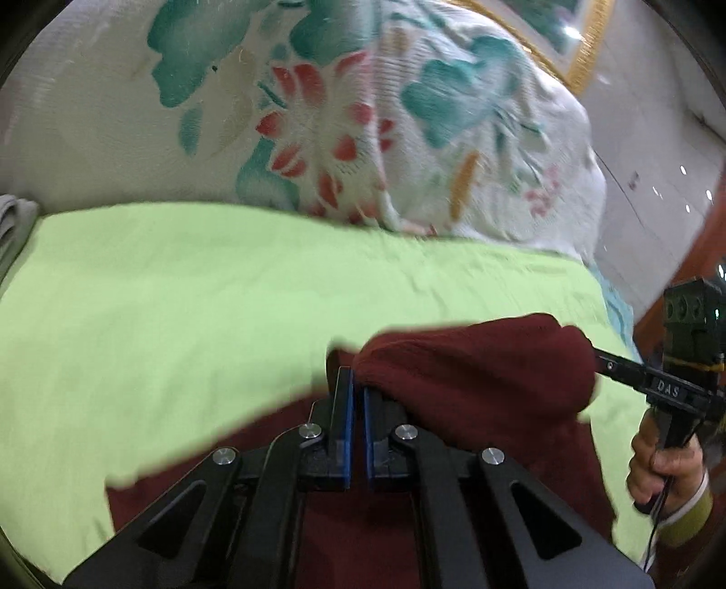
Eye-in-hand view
(1) camera to the lime-green bed sheet seen at (182, 295) distance pls
Round it.
Solution: That's 0.22 metres.
(2) If I'm looking through this camera, how far away is the spot at (549, 246)? Round it.
Solution: About 0.57 metres.
(3) how far away is the spot at (288, 286) from the white floral quilt seen at (340, 113)
Round it.
Solution: Roughly 0.20 metres.
(4) What's the distance to the dark red garment seen at (477, 376) from the camera position? Round it.
Solution: Roughly 0.11 metres.
